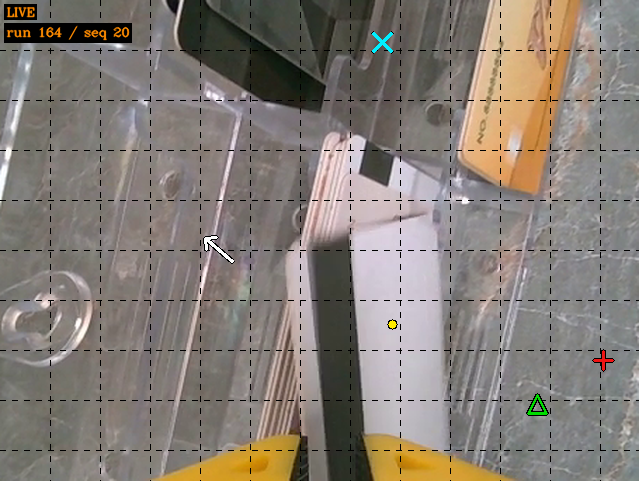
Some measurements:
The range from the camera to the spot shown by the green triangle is 0.166m.
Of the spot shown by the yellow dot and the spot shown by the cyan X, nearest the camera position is the spot shown by the yellow dot.
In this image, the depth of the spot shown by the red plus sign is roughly 0.163m.
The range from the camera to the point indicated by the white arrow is 0.187m.
